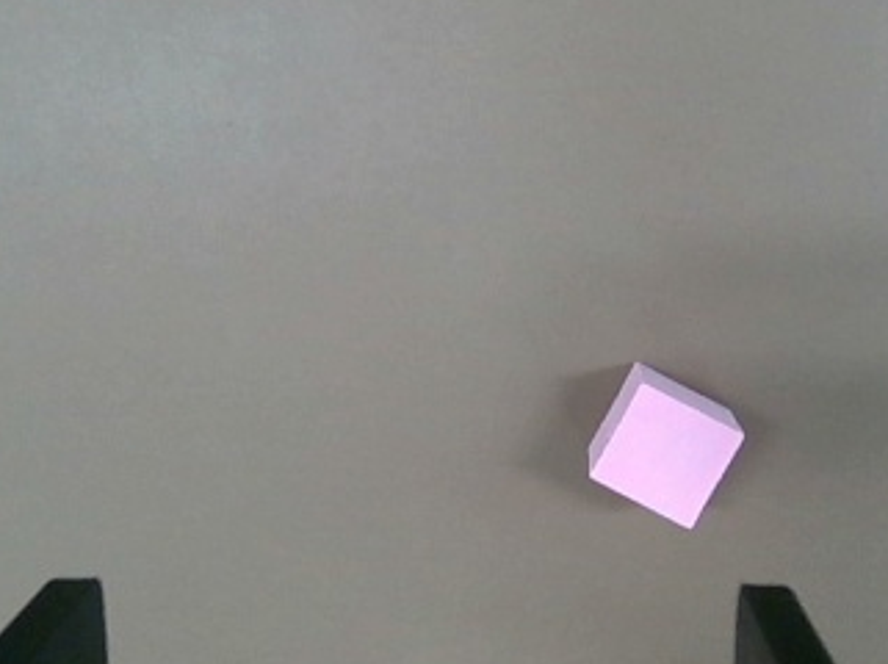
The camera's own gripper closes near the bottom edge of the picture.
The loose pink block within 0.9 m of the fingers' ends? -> yes
